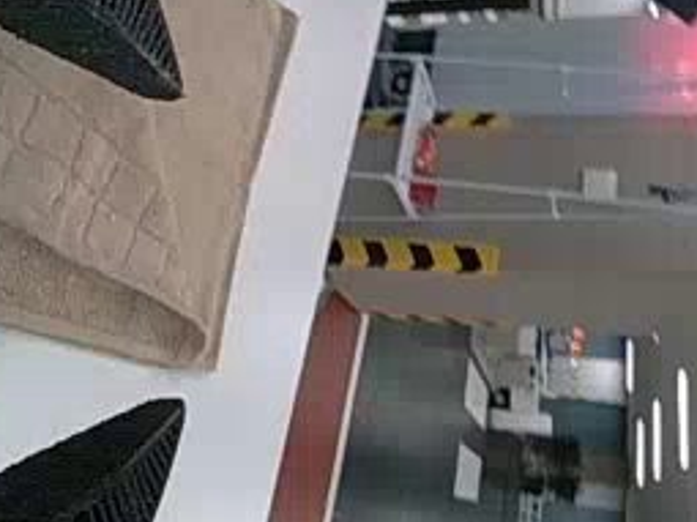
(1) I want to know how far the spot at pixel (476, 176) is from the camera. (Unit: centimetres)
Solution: 239.0 centimetres
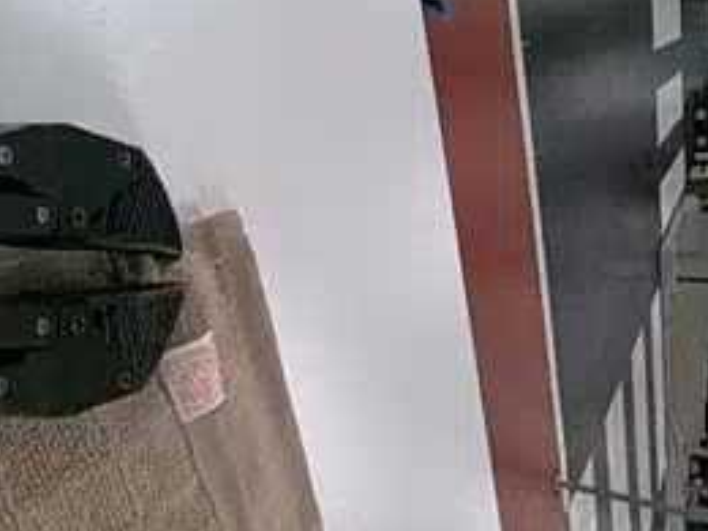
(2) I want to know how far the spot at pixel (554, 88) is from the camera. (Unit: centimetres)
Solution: 313.0 centimetres
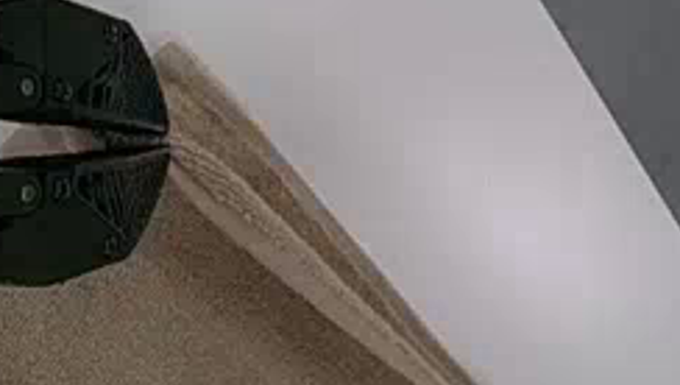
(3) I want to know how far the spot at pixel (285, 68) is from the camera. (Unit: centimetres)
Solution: 27.3 centimetres
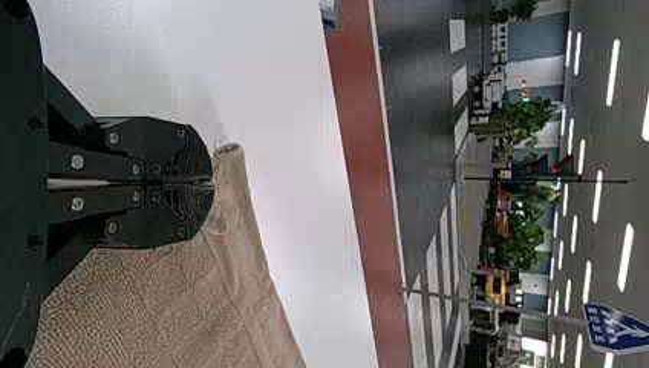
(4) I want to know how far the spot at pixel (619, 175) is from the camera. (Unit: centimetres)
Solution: 576.8 centimetres
